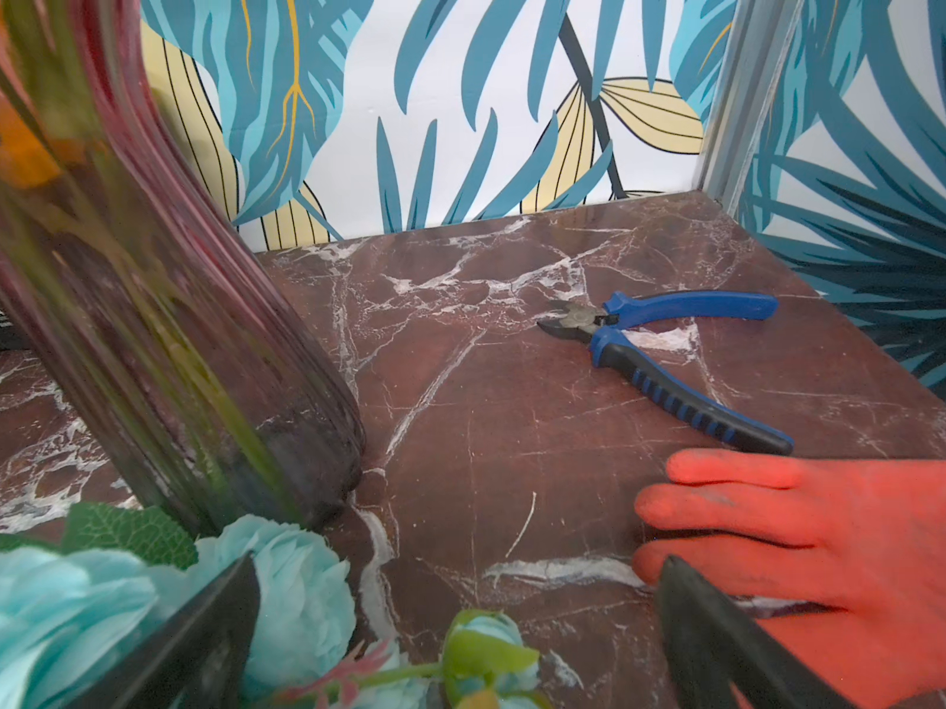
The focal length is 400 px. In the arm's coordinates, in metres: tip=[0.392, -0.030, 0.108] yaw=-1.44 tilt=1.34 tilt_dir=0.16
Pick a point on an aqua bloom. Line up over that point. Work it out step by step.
Aqua bloom: pixel (304, 624)
Spot straight below the gripper: (483, 686)
Gap right in the image ≈ -0.059 m
Gap up in the image ≈ 0.008 m
Image right, in the arm's axes = (cos(yaw), sin(yaw)) = (cos(-1.44), sin(-1.44)) = (0.130, -0.991)
Image up, in the arm's axes = (-sin(yaw), cos(yaw)) = (0.991, 0.130)
Move = gap right × image right + gap up × image up = -0.059 × (0.130, -0.991) + 0.008 × (0.991, 0.130) = (0.000, 0.060) m
New position = tip + move = (0.392, -0.030) + (0.000, 0.060) = (0.392, 0.030) m
Length of the move = √(0.000² + 0.060²) = 0.060 m
Lined up before moving (within 0.02 m)? 0.060 ≥ 0.02, so no
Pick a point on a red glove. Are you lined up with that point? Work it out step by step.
Red glove: pixel (899, 542)
Spot straight below the gripper: (483, 686)
Gap right in the image ≈ 0.170 m
Gap up in the image ≈ 0.038 m
Image right, in the arm's axes = (cos(yaw), sin(yaw)) = (cos(-1.44), sin(-1.44)) = (0.130, -0.991)
Image up, in the arm's axes = (-sin(yaw), cos(yaw)) = (0.991, 0.130)
Move = gap right × image right + gap up × image up = 0.170 × (0.130, -0.991) + 0.038 × (0.991, 0.130) = (0.060, -0.164) m
New position = tip + move = (0.392, -0.030) + (0.060, -0.164) = (0.452, -0.194) m
Length of the move = √(0.060² + (-0.164)²) = 0.175 m
Lined up (within 0.02 m)? 0.175 ≥ 0.02, so no
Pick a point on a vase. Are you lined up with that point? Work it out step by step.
Vase: pixel (40, 163)
Spot straight below the gripper: (483, 686)
Gap right in the image ≈ -0.098 m
Gap up in the image ≈ 0.062 m
Image right, in the arm's axes = (cos(yaw), sin(yaw)) = (cos(-1.44), sin(-1.44)) = (0.130, -0.991)
Image up, in the arm's axes = (-sin(yaw), cos(yaw)) = (0.991, 0.130)
Move = gap right × image right + gap up × image up = -0.098 × (0.130, -0.991) + 0.062 × (0.991, 0.130) = (0.049, 0.105) m
New position = tip + move = (0.392, -0.030) + (0.049, 0.105) = (0.441, 0.075) m
Length of the move = √(0.049² + 0.105²) = 0.116 m
Lined up (within 0.02 m)? 0.116 ≥ 0.02, so no
